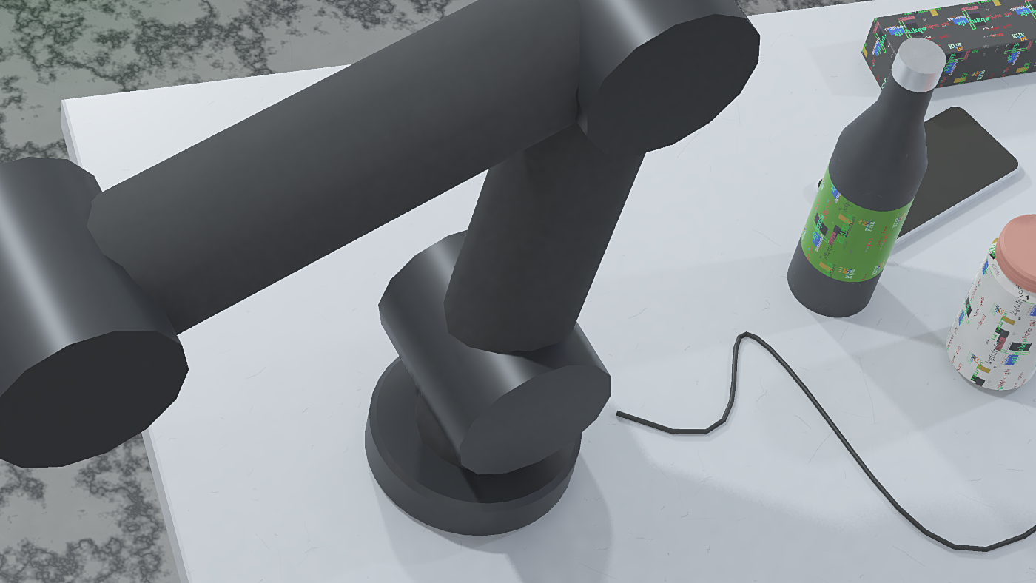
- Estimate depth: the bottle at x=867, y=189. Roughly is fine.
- 1.7 metres
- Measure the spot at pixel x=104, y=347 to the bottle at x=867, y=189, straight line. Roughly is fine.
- 0.6 metres
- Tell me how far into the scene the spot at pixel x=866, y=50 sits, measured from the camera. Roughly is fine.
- 1.9 metres
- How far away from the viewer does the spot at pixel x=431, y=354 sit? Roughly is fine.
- 1.5 metres
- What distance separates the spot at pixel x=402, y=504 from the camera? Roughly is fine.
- 1.6 metres
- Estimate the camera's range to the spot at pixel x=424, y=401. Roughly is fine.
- 1.6 metres
